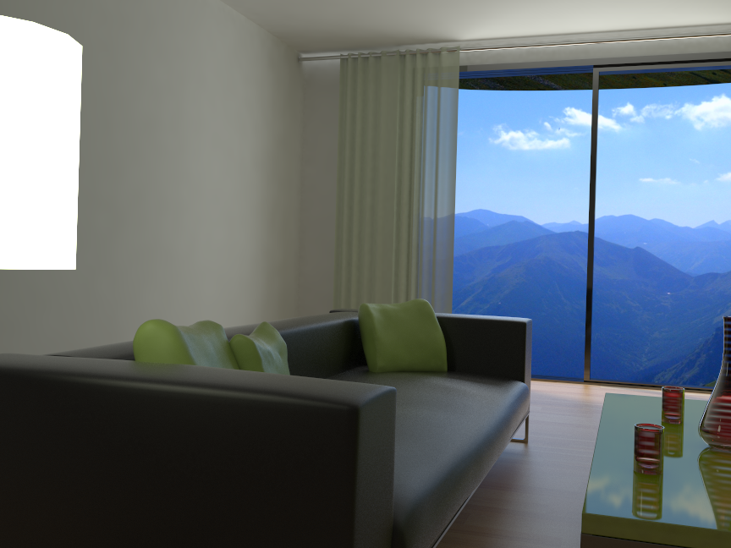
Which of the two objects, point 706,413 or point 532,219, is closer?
point 706,413

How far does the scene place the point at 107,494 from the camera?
4.96 ft

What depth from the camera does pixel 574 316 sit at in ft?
38.2

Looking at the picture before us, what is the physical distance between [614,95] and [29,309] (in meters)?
10.0

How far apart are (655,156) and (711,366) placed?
10.7 feet

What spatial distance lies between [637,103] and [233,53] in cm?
797

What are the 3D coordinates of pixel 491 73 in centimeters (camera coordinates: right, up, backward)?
(101, 162, -599)

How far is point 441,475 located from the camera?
1928 millimetres

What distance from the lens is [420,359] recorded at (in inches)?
137

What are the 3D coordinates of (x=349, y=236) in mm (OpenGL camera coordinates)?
(-128, 312, -6202)

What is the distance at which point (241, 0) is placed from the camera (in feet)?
16.8

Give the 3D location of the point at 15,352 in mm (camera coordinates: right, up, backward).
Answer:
(-1631, -364, -3555)

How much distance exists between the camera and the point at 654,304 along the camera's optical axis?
1129 centimetres

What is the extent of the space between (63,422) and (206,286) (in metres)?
3.58

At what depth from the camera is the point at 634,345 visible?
1140 centimetres

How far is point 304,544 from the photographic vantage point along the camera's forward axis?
1376mm

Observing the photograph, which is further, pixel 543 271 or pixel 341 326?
pixel 543 271

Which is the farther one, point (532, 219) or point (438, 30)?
point (532, 219)

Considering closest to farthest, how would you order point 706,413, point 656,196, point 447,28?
point 706,413 < point 447,28 < point 656,196

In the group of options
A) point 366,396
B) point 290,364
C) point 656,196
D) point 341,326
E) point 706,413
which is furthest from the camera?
point 656,196

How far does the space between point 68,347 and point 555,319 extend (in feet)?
29.7

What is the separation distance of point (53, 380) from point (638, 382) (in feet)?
16.1

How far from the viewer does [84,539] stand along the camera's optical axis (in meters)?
1.54
